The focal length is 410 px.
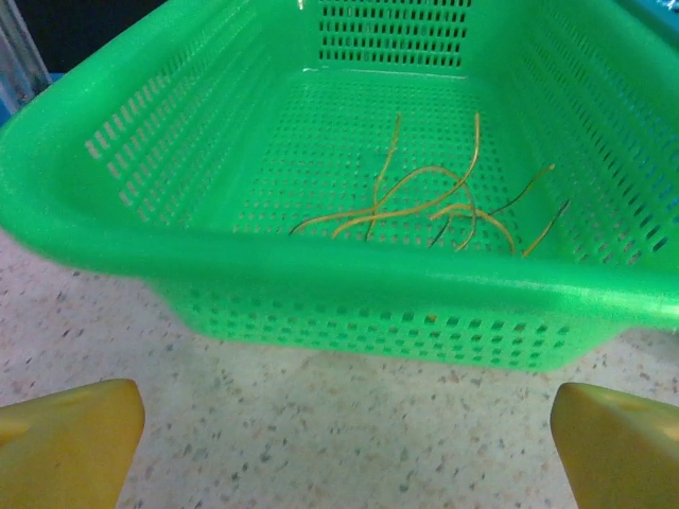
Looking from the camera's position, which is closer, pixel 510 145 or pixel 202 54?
pixel 202 54

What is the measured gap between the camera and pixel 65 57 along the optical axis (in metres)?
0.426

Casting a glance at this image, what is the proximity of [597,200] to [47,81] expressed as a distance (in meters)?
0.514

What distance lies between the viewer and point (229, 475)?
15.2 centimetres

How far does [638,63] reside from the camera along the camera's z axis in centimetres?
19.8

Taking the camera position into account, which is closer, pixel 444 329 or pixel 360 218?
pixel 444 329

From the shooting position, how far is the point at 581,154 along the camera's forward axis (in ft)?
0.743

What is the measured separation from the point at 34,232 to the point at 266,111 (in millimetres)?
249

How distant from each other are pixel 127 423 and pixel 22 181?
0.076 metres

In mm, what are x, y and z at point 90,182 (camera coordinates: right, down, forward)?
(-90, -26, 147)

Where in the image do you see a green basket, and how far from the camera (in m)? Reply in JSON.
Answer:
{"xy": [317, 269], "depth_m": 0.096}

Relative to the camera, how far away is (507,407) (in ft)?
0.563

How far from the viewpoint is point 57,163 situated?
0.435 feet

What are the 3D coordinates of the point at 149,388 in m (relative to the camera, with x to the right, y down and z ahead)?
(-0.082, 0.058, 0.176)

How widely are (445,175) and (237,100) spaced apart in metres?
0.154

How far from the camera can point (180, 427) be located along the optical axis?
16.4 centimetres

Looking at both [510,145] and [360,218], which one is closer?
[360,218]

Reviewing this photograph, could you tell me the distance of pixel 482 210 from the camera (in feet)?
0.841

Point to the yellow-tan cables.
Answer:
[423, 203]
